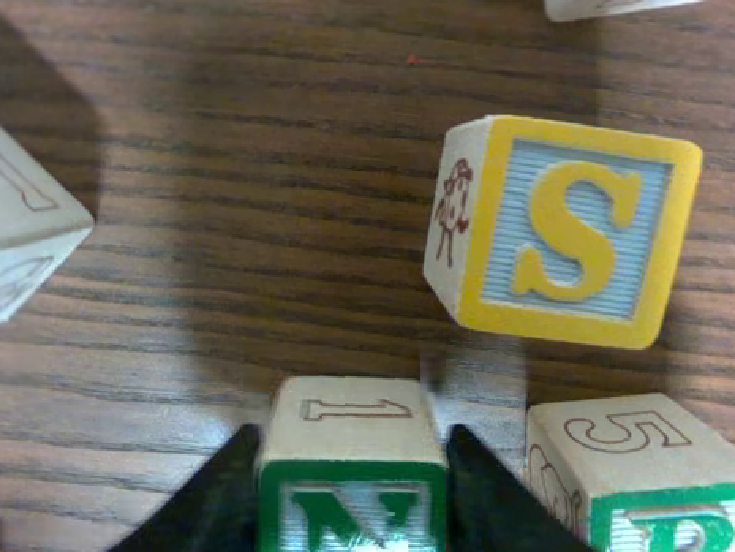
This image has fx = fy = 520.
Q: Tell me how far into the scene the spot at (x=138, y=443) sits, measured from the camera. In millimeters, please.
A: I'd estimate 109 millimeters.
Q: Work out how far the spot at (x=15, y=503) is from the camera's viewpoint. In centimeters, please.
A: I'd say 11.1 centimeters.
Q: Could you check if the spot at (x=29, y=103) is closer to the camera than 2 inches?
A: no
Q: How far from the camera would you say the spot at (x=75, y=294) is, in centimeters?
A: About 10.1 centimeters.
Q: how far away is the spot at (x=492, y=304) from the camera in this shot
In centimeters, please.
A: Roughly 7.3 centimeters.
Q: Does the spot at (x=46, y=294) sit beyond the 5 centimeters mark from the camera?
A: yes
